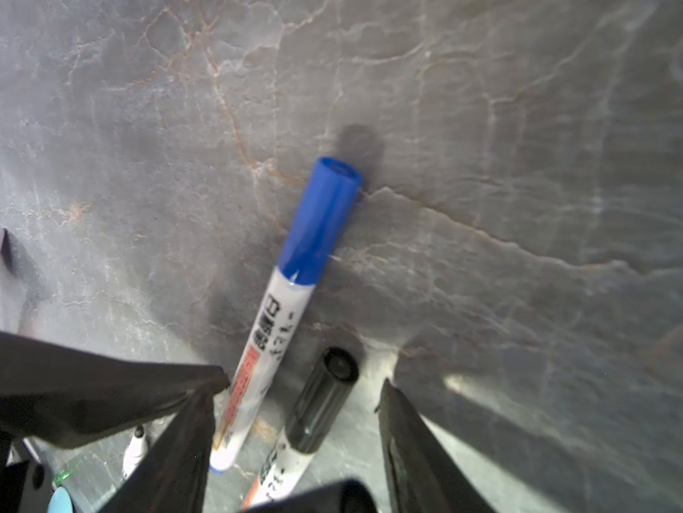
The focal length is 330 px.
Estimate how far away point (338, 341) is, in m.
0.109
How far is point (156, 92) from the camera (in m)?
0.141
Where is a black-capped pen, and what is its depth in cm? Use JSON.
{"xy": [316, 407], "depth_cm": 10.2}
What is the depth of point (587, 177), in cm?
6.6
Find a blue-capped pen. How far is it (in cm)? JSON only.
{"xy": [297, 260], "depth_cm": 9.7}
